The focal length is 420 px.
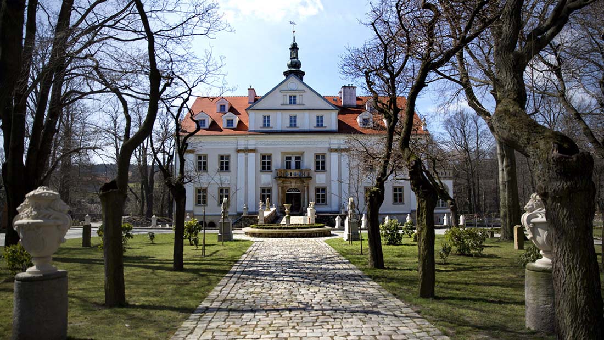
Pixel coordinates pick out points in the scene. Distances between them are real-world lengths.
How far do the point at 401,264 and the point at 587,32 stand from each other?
911 cm

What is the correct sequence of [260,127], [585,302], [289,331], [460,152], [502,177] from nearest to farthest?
[585,302]
[289,331]
[502,177]
[460,152]
[260,127]

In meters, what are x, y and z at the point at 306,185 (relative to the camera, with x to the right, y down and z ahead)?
(0.44, 1.44, 39.34)

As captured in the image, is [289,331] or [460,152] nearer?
[289,331]

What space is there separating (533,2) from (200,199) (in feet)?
112

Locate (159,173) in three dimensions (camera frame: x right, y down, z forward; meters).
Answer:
(-17.00, 0.46, 50.28)

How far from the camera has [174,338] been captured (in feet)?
17.1

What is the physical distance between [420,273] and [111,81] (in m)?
7.18

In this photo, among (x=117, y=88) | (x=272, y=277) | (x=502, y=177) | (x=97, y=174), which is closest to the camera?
(x=117, y=88)

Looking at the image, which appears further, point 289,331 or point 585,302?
point 289,331

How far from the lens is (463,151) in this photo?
2642cm

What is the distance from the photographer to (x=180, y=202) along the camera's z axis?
37.9ft

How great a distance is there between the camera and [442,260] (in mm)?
12789

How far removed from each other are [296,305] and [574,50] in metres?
12.2

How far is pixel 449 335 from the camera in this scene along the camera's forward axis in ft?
17.0

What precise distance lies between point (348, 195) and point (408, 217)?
1336cm

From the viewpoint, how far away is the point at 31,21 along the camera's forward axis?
11.7 meters

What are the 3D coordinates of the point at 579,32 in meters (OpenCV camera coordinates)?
(8.77, -4.34, 13.31)

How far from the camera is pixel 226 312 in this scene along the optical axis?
656 cm

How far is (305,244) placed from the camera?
63.9 ft

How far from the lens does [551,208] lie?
13.7 feet

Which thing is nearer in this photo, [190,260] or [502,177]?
[190,260]

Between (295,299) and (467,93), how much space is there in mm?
12401
